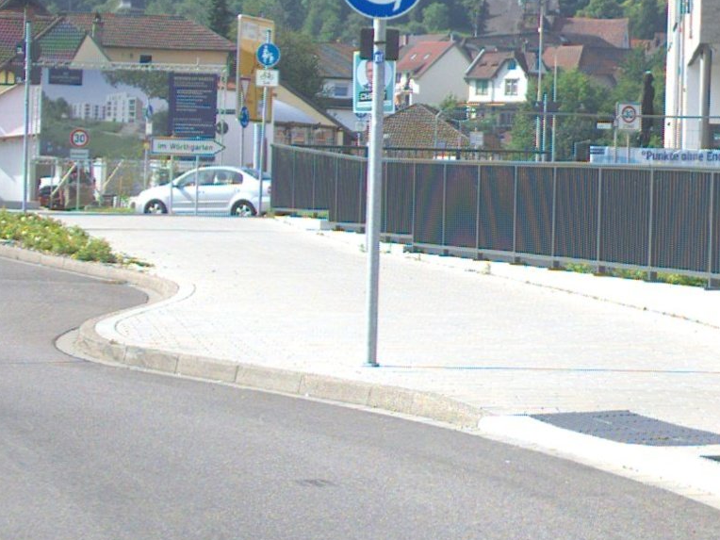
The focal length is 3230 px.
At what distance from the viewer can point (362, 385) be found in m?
20.0

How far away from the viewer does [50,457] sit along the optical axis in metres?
15.9

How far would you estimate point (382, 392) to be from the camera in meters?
19.7

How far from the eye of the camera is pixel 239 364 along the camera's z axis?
21.7m

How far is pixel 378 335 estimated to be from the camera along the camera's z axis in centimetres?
2415

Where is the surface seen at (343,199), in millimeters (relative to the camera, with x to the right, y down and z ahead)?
(-262, -1143, 52886)

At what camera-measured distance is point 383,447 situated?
54.6 ft

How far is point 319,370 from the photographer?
20.6m

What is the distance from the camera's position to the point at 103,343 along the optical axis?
79.8 feet

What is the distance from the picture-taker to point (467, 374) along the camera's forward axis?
19.9m

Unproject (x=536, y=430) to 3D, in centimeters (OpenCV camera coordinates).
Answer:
(95, 86, 1745)
